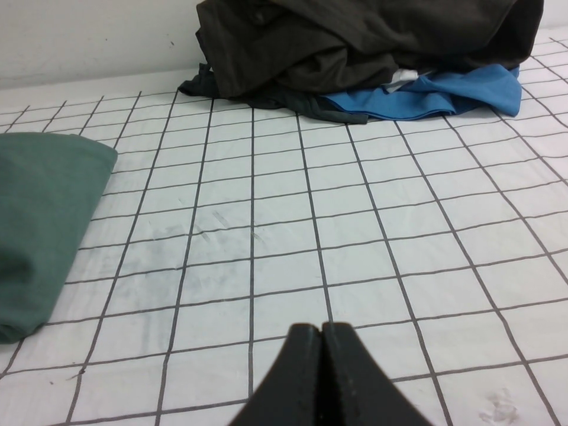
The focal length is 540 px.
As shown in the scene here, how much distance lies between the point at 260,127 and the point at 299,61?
8.0 cm

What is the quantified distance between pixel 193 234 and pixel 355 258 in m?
0.129

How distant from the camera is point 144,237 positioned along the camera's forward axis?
41.7cm

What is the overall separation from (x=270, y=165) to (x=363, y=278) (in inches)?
7.17

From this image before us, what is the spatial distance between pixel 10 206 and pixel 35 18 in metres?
0.440

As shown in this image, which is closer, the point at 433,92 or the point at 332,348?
the point at 332,348

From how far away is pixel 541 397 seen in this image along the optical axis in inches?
10.03

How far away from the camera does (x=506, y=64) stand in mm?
555

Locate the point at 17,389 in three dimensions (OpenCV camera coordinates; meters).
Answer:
(-0.150, 0.099, 0.307)

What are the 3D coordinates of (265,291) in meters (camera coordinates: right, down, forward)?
(-0.012, 0.051, 0.347)

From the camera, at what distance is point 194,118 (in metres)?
0.604

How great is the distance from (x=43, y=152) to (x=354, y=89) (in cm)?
30.3

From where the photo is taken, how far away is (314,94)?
1.867 feet

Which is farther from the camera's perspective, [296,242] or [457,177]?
[457,177]

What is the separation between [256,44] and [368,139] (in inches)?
6.85

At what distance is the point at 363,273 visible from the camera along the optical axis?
0.348m

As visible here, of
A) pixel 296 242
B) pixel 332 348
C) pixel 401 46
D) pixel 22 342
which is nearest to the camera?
pixel 332 348

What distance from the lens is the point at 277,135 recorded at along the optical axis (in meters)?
0.540

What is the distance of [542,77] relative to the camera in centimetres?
58.4

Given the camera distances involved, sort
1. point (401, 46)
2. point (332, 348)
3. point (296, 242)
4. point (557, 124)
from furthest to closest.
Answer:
point (401, 46), point (557, 124), point (296, 242), point (332, 348)

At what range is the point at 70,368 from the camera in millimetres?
315

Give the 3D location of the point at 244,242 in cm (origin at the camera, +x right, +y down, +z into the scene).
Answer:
(-2.9, 2.2, 39.4)

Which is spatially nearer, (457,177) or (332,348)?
(332,348)
